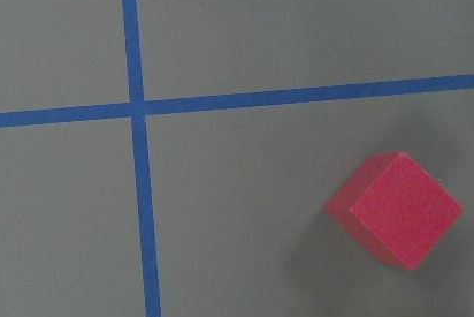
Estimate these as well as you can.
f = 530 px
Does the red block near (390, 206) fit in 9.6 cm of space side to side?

yes

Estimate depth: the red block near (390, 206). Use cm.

The red block near (390, 206) sits 31.2 cm from the camera.

